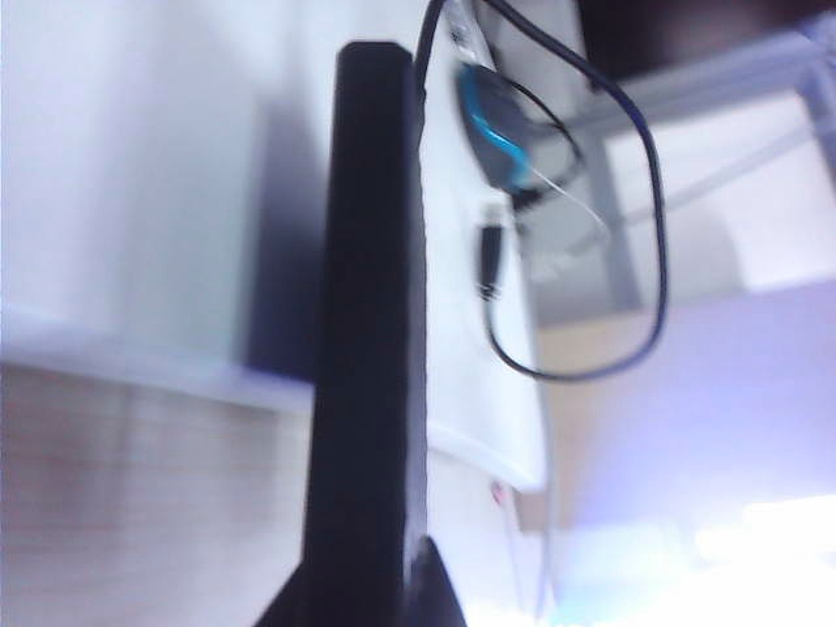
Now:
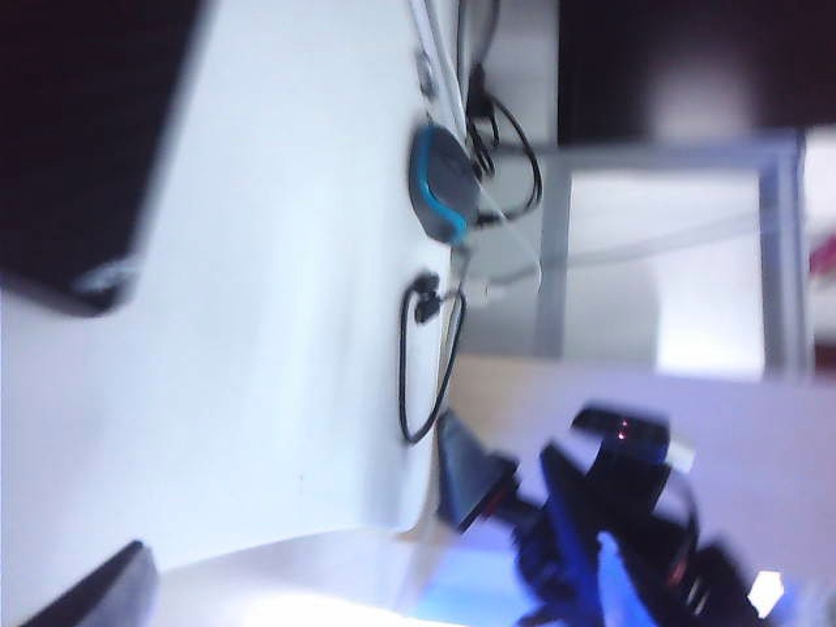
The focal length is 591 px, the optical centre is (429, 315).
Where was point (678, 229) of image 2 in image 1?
[732, 160]
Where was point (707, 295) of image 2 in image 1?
[782, 217]
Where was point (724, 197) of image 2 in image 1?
[770, 118]
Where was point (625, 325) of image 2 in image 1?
[704, 268]
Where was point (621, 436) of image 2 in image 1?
moved
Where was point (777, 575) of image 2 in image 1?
out of view
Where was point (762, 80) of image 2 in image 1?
out of view
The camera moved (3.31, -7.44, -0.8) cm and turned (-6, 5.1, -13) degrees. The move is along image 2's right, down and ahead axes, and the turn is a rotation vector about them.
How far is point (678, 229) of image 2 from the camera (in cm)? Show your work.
In image 1: (732, 160)
Lens distortion: small
Corrected for the turn = (732, 160) rotated by (6, -5.1, 13) degrees = (709, 167)
Disparity in y = 167 - 229 = -62 px
Pixels from centre = 167 - 315 = -148 px
Depth = (focal length * move down - pixels from centre * move ahead) / disparity = (591 * (-7.44) - (-148) * (-0.8)) / (-62) = (-4397.04 - 118.4) / (-62) = -4515.44 / (-62) = 72.8 cm
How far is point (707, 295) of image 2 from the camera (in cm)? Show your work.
In image 1: (782, 217)
Lens distortion: small
Corrected for the turn = (782, 217) rotated by (6, -5.1, 13) degrees = (738, 233)
Disparity in y = 233 - 295 = -62 px
Pixels from centre = 233 - 315 = -82 px
Depth = (focal length * move down - pixels from centre * move ahead) / disparity = (591 * (-7.44) - (-82) * (-0.8)) / (-62) = (-4397.04 - 65.6) / (-62) = -4462.64 / (-62) = 72.0 cm
